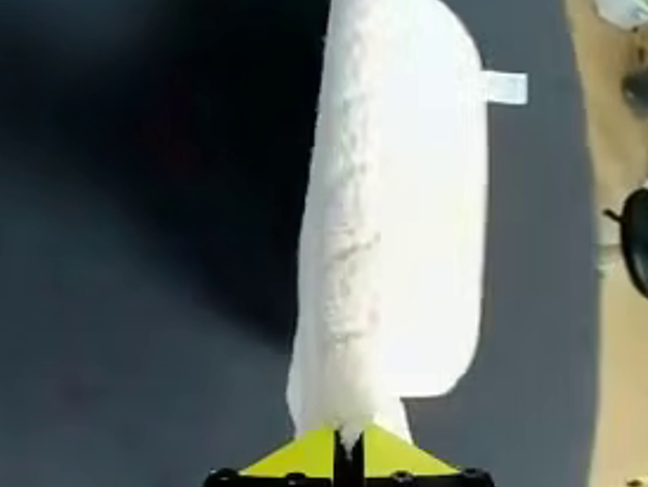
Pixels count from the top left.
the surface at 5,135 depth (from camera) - 295mm
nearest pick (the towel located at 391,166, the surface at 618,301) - The towel located at 391,166
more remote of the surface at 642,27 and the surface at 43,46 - The surface at 642,27
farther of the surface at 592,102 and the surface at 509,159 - The surface at 592,102
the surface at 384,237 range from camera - 125mm
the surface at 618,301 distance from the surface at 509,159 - 1429mm
